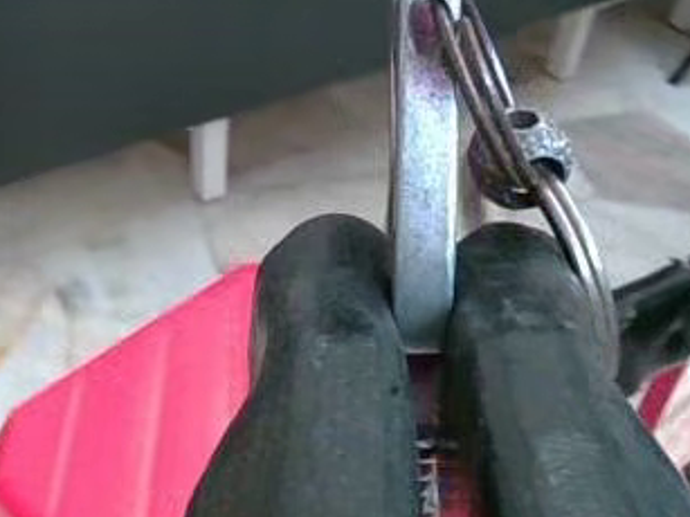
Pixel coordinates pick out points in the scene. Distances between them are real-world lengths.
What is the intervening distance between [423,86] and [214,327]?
1.769 ft

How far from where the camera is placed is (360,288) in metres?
0.083

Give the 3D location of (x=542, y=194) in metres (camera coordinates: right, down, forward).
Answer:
(0.021, -0.007, 0.095)

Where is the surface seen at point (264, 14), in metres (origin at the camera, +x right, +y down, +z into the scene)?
(-0.095, -0.287, 1.076)

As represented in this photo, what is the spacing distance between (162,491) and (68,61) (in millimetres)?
580

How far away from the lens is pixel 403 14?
0.289ft

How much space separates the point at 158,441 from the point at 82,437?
0.149 feet

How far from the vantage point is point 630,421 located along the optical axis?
6.7cm

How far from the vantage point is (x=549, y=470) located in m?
0.063

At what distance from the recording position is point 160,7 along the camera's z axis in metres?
0.982

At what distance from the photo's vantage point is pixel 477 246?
93mm

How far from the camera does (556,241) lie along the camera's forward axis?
97mm

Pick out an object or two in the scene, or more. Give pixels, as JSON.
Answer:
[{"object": "metal ring", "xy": [493, 113]}]

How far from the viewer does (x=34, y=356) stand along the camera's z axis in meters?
1.133
